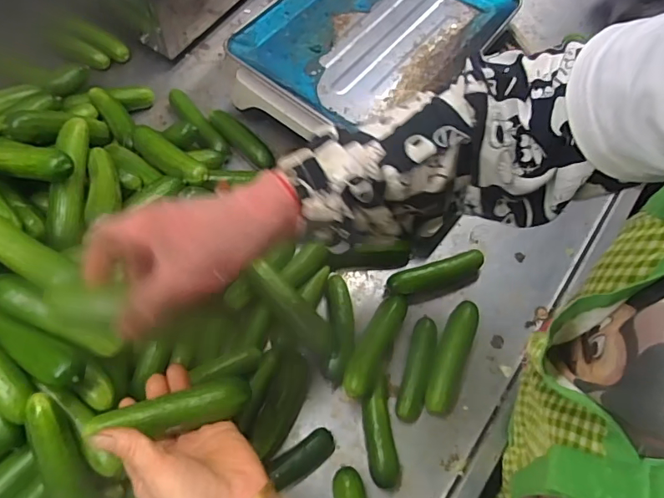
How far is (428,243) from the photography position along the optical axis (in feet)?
1.96

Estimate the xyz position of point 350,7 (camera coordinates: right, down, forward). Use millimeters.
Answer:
(23, -308, 617)

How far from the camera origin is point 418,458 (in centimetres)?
49.9

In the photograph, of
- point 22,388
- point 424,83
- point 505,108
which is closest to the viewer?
point 505,108

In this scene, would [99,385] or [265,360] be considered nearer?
[99,385]

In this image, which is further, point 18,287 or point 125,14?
point 125,14

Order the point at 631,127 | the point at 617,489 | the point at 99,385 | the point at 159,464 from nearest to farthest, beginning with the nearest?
the point at 617,489 < the point at 631,127 < the point at 159,464 < the point at 99,385

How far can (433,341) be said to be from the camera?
534 millimetres

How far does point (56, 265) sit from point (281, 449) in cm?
28.0

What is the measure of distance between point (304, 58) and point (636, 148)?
0.40m

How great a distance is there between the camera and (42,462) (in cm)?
35.7

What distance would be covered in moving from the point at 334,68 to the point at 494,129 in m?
0.30

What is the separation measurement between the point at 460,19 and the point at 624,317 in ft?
1.59

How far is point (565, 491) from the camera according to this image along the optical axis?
257 millimetres

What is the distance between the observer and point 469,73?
33.0 centimetres

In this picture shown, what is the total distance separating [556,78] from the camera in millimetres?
318

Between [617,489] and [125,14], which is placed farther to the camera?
[125,14]

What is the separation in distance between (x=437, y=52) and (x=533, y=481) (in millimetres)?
483

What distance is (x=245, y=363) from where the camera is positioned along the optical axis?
48.9cm

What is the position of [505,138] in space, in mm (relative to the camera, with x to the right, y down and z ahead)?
(121, -77, 340)

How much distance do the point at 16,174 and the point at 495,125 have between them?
43.2 centimetres

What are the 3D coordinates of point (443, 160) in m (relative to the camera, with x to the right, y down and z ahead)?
(0.079, -0.063, 0.347)

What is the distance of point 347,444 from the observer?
19.78 inches
